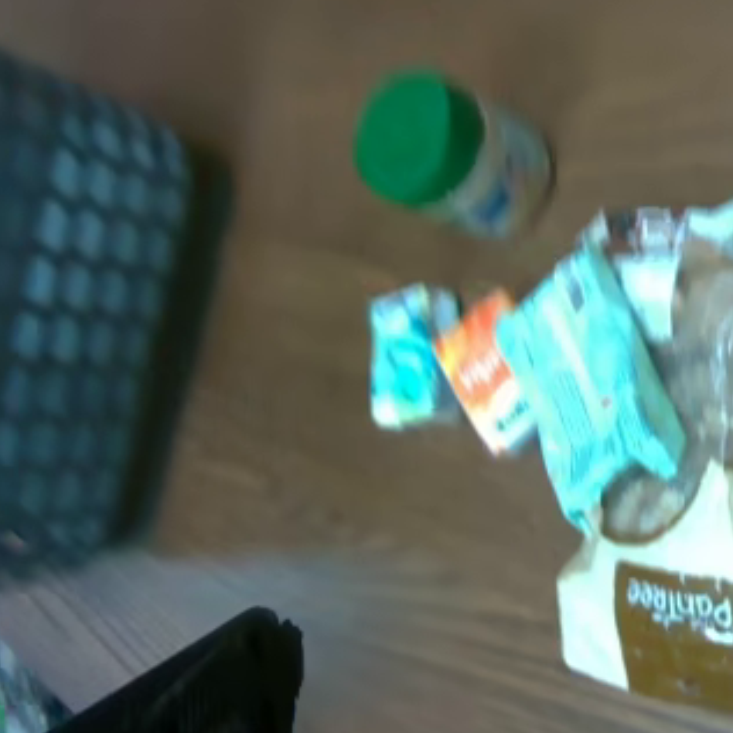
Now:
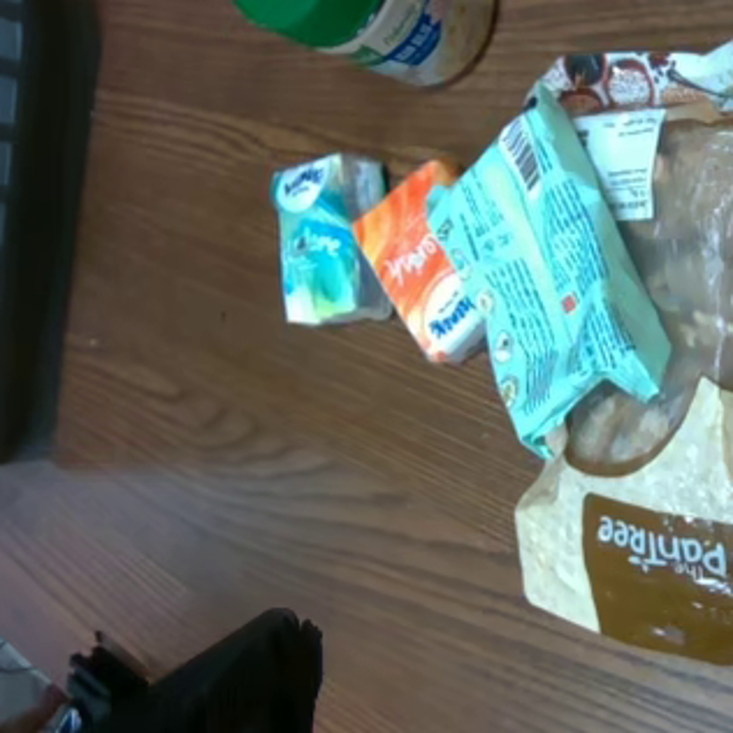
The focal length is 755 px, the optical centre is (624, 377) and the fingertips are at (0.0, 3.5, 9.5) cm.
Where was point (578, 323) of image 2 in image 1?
[612, 417]
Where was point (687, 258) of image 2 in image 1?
[698, 367]
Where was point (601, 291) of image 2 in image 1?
[631, 391]
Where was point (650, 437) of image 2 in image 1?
[669, 511]
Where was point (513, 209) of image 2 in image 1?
[564, 331]
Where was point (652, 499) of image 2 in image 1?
[672, 562]
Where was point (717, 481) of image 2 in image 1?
[725, 545]
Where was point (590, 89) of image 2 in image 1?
[624, 240]
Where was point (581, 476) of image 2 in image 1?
[613, 546]
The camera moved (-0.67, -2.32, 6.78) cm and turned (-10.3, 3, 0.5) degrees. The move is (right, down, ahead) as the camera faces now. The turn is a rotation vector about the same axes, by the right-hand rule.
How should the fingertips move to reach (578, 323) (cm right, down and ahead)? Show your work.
In image 1: (612, 417)
Lens distortion: small
Corrected for the turn = (612, 417) rotated by (10.3, -3, -0.5) degrees = (572, 281)
Shift in y = 281 − 323 = -42 px
Pixels from centre = 281 − 377 = -96 px
Depth = (focal length × move down − pixels from centre × move ahead) ÷ shift = (755 × (-2.32) − (-96) × 6.78) ÷ (-42) = (-1751.6 − (-650.88)) ÷ (-42) = -1100.72 ÷ (-42) = 26.2 cm
Right of the camera = (x − centre x) × depth ÷ focal length = (578 − 624) × 26.2 ÷ 755 = -1.6 cm
Down from the camera = (y − centre y) × depth ÷ focal length = (323 − 377) × 26.2 ÷ 755 = -1.9 cm
From the fingertips = (right, down, depth) − fingertips = (-1.6, -1.9, 26.2) − (0.0, 3.5, 9.5) = (-1.6, -5.4, 16.7) cm
If I closed now, would that point be between the fingertips? no
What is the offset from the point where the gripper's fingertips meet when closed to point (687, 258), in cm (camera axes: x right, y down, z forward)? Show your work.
In image 1: (698, 367)
Lens distortion: small
Corrected for the turn = (698, 367) rotated by (10.3, -3, -0.5) degrees = (658, 229)
Shift in x = 658 − 687 = -29 px
Pixels from centre = 658 − 624 = 34 px
Depth = (focal length × move right − pixels from centre × move ahead) ÷ shift = (755 × (-0.67) − 34 × 6.78) ÷ (-29) = (-505.85 − 230.52) ÷ (-29) = -736.37 ÷ (-29) = 25.4 cm
Right of the camera = (x − centre x) × depth ÷ focal length = (687 − 624) × 25.4 ÷ 755 = 2.1 cm
Down from the camera = (y − centre y) × depth ÷ focal length = (258 − 377) × 25.4 ÷ 755 = -4.0 cm
From the fingertips = (right, down, depth) − fingertips = (2.1, -4.0, 25.4) − (0.0, 3.5, 9.5) = (2.1, -7.5, 15.9) cm
If I closed now, would that point be between the fingertips? no
